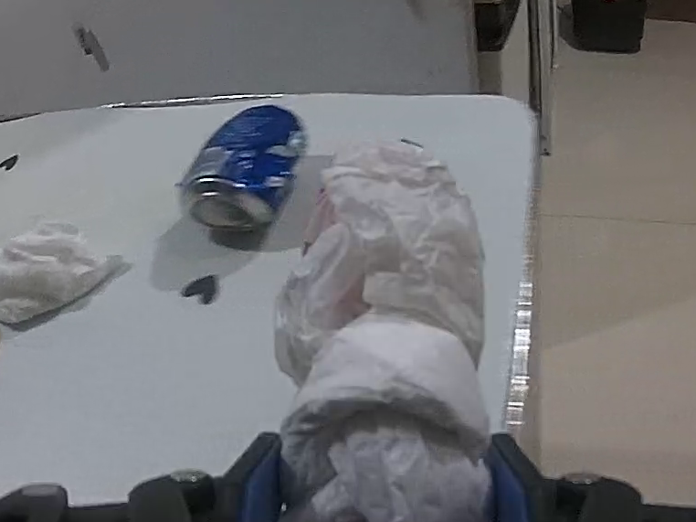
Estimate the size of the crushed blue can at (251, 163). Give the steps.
True size ≈ 10.5 cm
Opposite edges: (210, 229), (287, 108)
Size in pixels = √((287 − 210)² + (229 − 108)²) = 143 px
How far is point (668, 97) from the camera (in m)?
1.930
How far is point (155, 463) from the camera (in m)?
0.347
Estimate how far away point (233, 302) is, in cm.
43.3
